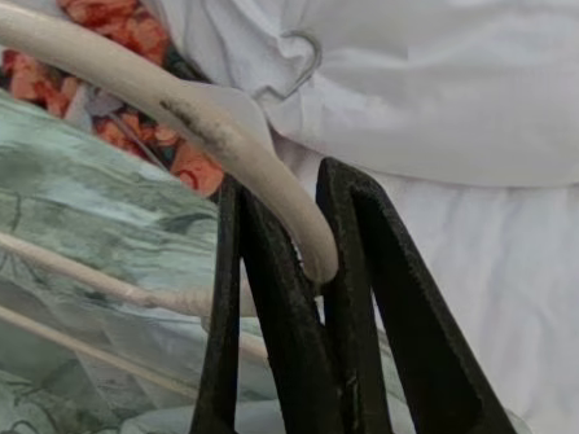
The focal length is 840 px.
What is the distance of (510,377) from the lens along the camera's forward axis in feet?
2.75

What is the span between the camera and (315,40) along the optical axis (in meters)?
0.96

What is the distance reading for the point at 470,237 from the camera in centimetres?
94.9

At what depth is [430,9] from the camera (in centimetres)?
86.8

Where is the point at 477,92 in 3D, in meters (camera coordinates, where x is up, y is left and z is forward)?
(0.131, -0.195, 0.887)

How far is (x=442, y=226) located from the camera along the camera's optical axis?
3.151ft

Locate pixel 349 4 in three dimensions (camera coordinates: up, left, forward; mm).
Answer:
(231, -62, 910)

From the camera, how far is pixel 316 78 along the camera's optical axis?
0.95 metres

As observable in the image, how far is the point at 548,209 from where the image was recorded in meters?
0.97

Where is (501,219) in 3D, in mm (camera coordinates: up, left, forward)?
(-3, -239, 964)

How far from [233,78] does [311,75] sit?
9.9 cm

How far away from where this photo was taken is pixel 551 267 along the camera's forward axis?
921mm

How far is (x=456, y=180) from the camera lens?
0.98 meters
